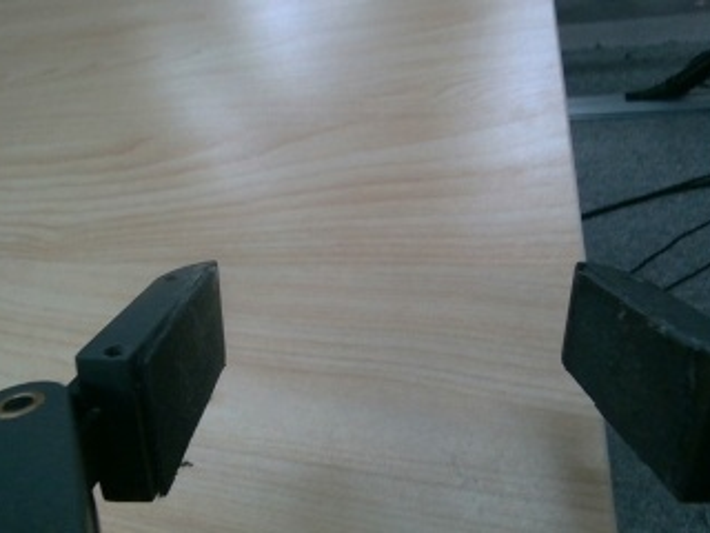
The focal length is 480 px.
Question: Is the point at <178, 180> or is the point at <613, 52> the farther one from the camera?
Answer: the point at <613, 52>

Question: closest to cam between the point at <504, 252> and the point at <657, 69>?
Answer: the point at <504, 252>

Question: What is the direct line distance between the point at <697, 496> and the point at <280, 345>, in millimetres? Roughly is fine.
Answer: 106 mm

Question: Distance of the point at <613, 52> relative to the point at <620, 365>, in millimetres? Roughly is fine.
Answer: 1784 mm

